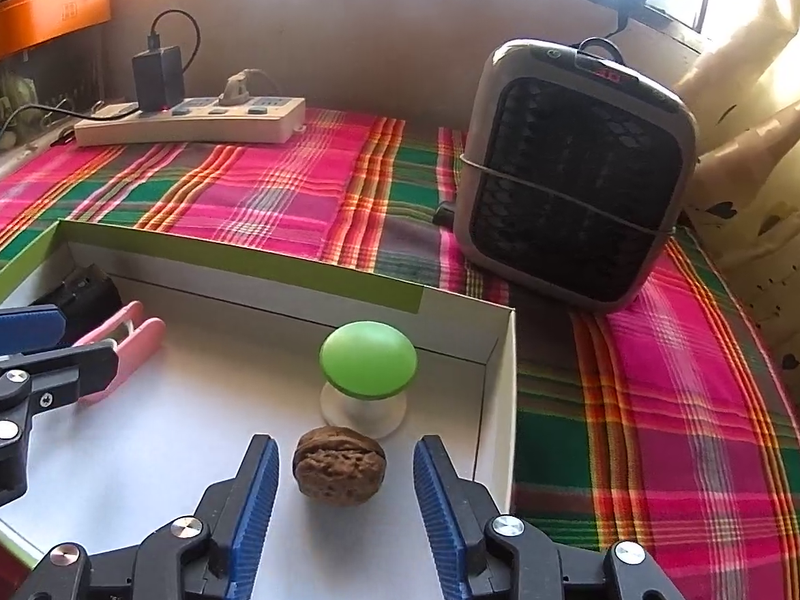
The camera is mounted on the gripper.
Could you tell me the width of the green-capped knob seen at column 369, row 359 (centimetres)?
approx. 3.3 centimetres
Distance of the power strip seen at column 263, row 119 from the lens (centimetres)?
approx. 32.8 centimetres
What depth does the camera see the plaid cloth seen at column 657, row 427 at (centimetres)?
approx. 16.1 centimetres
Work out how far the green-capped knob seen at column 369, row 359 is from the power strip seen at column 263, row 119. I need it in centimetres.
approx. 28.6 centimetres
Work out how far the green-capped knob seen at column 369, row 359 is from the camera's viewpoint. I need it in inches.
approx. 5.5 inches
